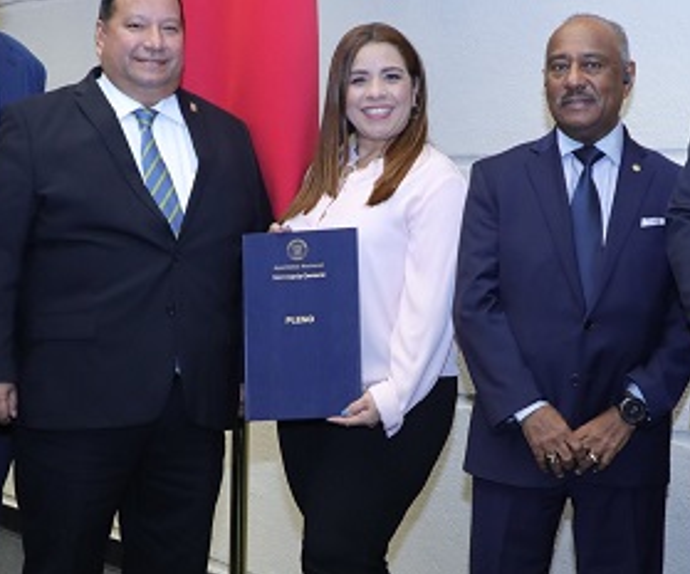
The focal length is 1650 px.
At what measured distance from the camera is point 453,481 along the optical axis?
3910 millimetres

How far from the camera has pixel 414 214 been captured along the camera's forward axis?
2.92 meters

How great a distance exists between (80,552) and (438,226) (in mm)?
875

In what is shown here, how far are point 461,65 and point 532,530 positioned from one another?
1.34 metres

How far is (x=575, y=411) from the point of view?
2.77m

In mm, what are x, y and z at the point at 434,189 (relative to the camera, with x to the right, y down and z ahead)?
(156, -171, 2927)

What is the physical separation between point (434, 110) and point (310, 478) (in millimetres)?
1220

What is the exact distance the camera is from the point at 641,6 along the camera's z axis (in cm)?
336

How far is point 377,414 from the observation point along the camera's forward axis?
9.44ft

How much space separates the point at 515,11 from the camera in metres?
3.67

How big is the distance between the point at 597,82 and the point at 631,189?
7.4 inches

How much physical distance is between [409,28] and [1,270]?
57.4 inches

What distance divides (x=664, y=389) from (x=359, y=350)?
53 centimetres

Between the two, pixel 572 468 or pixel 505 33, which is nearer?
pixel 572 468

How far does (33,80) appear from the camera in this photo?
3505 mm

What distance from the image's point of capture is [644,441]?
279 centimetres

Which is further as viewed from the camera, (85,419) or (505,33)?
(505,33)

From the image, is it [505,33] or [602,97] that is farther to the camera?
[505,33]

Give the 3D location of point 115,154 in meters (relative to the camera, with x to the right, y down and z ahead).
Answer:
(-0.40, -0.23, 2.90)

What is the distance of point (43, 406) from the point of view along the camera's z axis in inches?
114

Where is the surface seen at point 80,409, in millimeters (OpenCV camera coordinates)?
(-463, 214, 2881)
